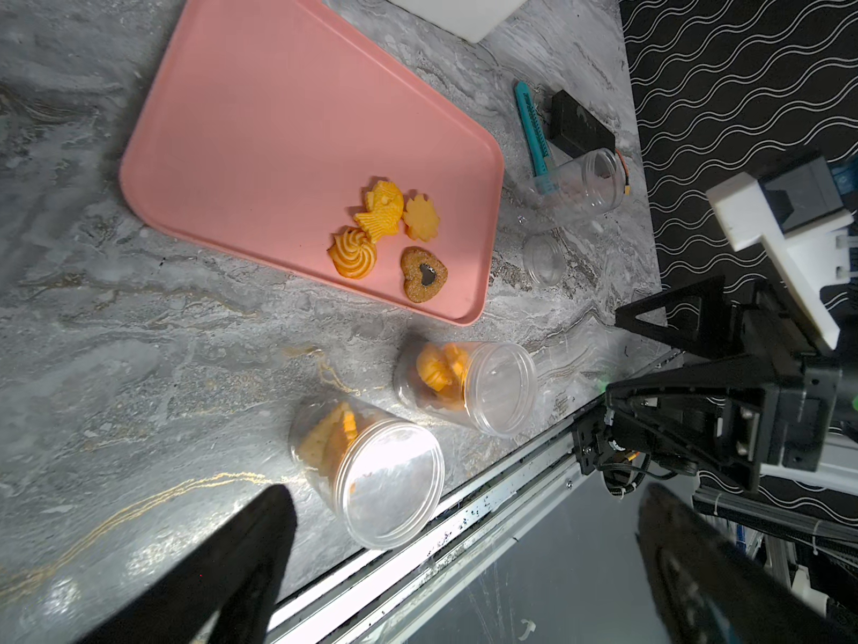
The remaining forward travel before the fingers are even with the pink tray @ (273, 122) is 25.1 cm.
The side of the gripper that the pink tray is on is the left.
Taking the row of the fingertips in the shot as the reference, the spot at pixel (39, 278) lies above it.
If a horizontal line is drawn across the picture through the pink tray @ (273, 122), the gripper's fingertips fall below it.
